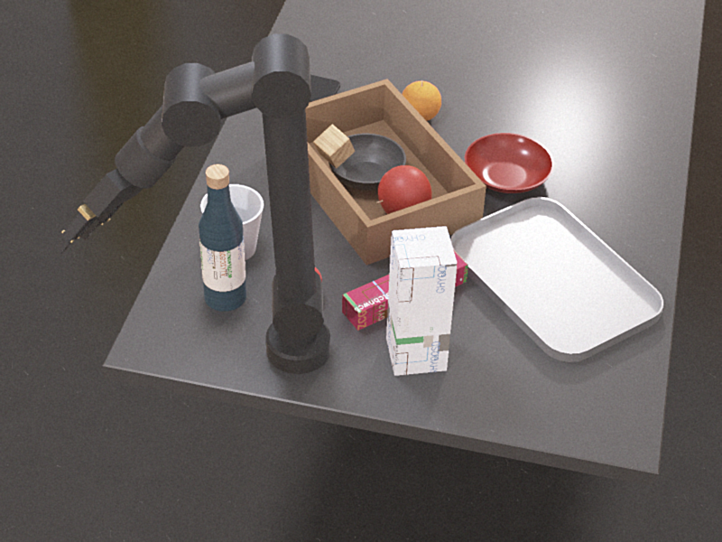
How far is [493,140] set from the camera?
220.6cm

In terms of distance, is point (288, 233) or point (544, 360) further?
point (544, 360)

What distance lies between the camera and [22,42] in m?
3.736

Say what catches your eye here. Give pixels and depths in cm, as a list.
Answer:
- box (421, 300): 177.5 cm
- bottle (222, 245): 186.2 cm

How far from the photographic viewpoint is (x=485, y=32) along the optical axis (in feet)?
8.096

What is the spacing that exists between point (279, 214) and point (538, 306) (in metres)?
0.463

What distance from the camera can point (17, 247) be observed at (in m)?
3.152

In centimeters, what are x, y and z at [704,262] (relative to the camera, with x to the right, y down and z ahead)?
(78.9, -2.0, 316.8)

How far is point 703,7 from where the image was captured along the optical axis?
2540 mm

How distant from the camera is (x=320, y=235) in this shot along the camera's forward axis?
2.070m

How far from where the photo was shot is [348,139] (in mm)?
2093

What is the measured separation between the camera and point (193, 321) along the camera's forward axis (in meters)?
1.935

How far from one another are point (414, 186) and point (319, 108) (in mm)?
247

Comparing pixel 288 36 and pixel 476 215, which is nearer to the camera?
pixel 288 36

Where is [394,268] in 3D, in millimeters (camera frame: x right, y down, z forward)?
(44, -3, 1780)

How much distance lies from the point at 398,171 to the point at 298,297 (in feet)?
1.141

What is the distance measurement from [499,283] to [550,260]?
94mm

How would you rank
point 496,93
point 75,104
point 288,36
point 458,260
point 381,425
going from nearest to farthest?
point 288,36 → point 381,425 → point 458,260 → point 496,93 → point 75,104
